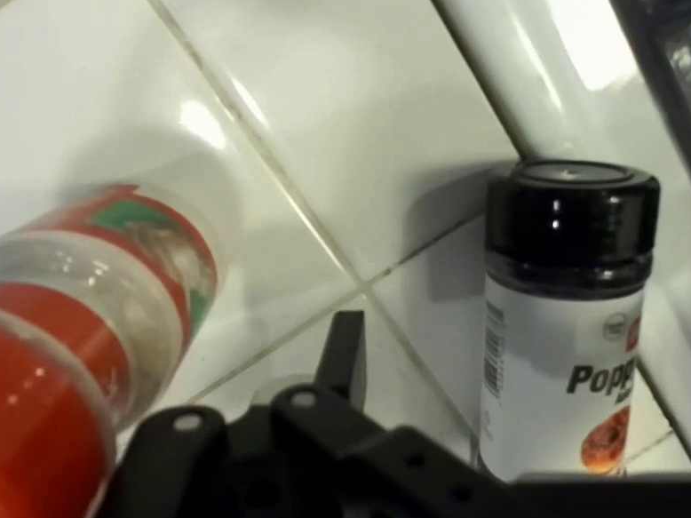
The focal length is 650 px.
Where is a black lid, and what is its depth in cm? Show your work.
Location: (573, 210)
Endpoints: (486, 210), (656, 218)
Span in pixels = √((656 − 486)² + (218 − 210)²) = 170 px
Actual span ≈ 4.1 cm
Depth = focal length × actual span ÷ span in pixels = 650 × 4.1 ÷ 170 = 15.7 cm
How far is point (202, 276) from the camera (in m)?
0.161
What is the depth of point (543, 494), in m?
0.091
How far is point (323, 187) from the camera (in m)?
0.181
